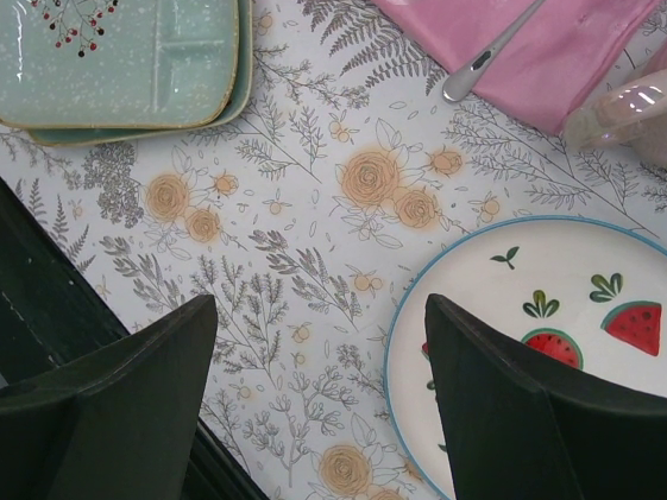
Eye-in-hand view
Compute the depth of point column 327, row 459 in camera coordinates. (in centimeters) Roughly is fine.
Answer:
35 cm.
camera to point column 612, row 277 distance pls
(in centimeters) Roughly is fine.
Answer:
29 cm.
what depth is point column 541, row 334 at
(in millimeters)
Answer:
304 mm.
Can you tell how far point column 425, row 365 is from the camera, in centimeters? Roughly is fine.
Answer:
32 cm.
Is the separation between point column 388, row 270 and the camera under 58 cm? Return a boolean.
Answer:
True
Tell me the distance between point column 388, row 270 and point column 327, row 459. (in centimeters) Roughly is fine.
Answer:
15 cm.
